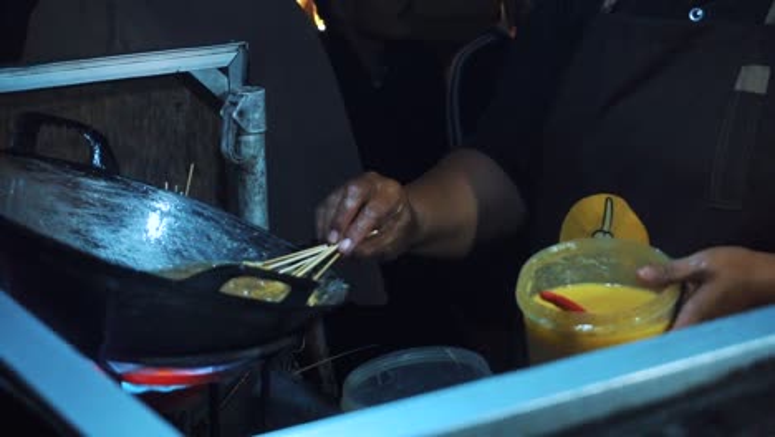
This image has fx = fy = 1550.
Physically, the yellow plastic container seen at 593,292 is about 0.16 metres in length.
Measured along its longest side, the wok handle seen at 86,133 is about 0.12 metres.
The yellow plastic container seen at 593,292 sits 1.57 metres from the camera.
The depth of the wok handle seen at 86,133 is 1.77 metres.
